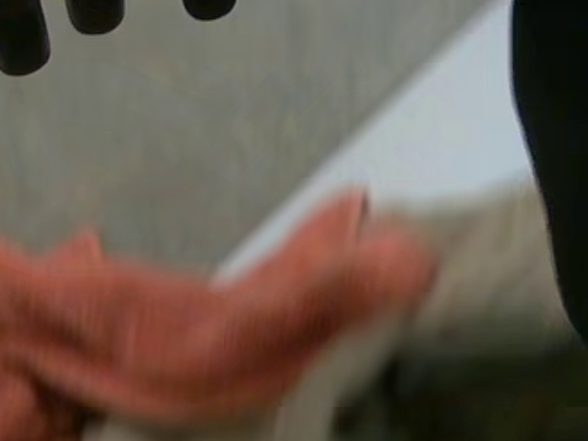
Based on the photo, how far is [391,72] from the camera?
0.610 metres

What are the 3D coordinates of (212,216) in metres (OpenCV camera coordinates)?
(-0.068, -0.003, 0.579)

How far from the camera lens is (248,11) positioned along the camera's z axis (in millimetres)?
562

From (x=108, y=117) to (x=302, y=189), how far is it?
0.557 ft

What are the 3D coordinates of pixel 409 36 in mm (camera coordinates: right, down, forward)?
(95, -152, 610)

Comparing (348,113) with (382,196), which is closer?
(382,196)

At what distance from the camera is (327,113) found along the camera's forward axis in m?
0.596

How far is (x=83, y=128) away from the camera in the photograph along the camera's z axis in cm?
53.5

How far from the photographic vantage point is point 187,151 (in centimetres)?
56.4

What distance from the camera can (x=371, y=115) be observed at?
610mm

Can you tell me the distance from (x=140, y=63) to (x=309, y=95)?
14.0 centimetres

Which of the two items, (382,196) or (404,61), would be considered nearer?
(382,196)

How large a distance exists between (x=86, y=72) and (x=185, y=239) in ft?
0.497

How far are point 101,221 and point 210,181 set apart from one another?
0.307 ft

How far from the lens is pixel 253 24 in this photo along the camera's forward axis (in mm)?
565

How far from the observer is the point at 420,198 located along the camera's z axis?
46.7 cm
